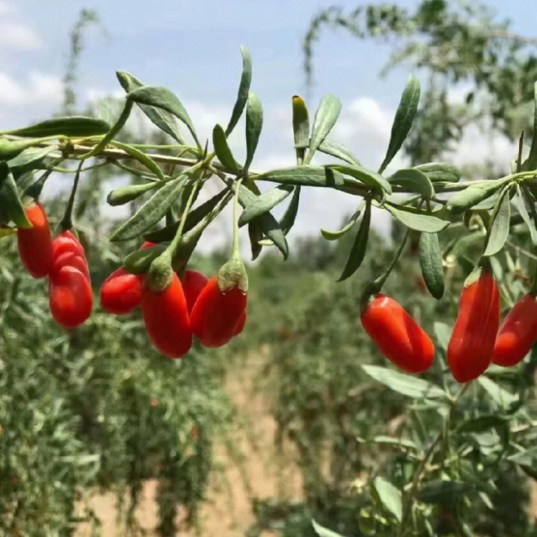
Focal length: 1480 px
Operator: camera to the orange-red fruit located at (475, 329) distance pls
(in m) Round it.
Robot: Somewhere near 0.26 m.
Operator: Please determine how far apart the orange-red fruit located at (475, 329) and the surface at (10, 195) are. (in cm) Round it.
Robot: Close to 8 cm.
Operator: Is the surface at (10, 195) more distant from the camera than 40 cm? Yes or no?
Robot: no
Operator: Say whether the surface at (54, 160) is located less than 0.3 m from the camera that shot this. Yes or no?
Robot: yes
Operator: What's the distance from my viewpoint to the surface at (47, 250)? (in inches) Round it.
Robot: I'd estimate 10 in.
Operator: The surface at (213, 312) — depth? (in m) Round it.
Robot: Somewhere near 0.26 m.
